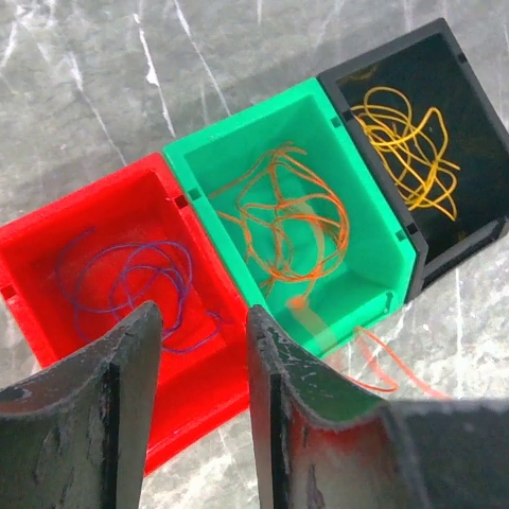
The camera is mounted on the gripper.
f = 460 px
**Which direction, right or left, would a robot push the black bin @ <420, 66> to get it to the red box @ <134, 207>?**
left

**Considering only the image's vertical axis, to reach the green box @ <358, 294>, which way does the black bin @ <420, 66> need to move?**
down

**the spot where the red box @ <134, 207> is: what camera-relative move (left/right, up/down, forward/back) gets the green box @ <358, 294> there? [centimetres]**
16.9 cm left, 6.5 cm up, 1.8 cm back

